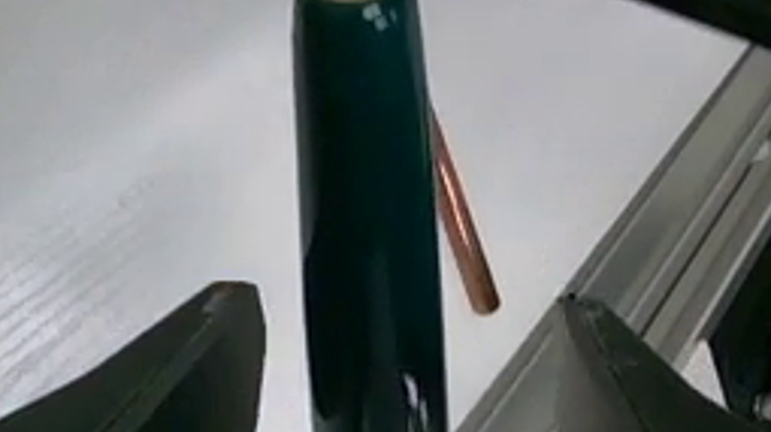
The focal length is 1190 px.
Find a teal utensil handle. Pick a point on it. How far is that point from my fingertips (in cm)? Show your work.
Where the fingertips would meet: at (396, 315), depth ≈ 14.9 cm
Teal utensil handle: at (373, 306), depth ≈ 12.1 cm
Forward = object depth − fingertip depth = 12.1 − 14.9 = -2.8 cm
Right of the fingertips ≈ -0.1 cm
Down from the fingertips ≈ -0.4 cm
Total distance = √(forward² + right² + down²) = √((-2.8)² + (-0.1)² + (-0.4)²) = 2.8 cm
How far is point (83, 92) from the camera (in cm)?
24.5
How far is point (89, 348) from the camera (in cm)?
24.6
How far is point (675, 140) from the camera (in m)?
0.446
